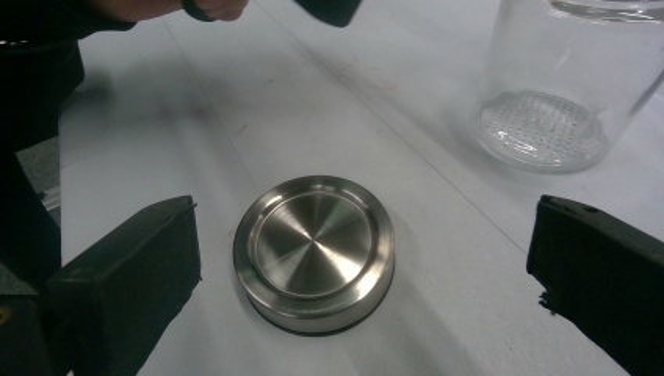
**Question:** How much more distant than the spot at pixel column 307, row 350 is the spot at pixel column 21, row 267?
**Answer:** 23.5 centimeters

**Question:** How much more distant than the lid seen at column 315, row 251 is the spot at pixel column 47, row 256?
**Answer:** 23.6 centimeters

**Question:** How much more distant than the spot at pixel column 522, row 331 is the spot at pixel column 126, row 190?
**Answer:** 7.1 centimeters

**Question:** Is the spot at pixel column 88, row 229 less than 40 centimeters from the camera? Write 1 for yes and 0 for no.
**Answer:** 1

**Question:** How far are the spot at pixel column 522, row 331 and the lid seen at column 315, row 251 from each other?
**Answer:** 8.9 centimeters

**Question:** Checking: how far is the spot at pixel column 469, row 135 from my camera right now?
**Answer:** 20.5 centimeters

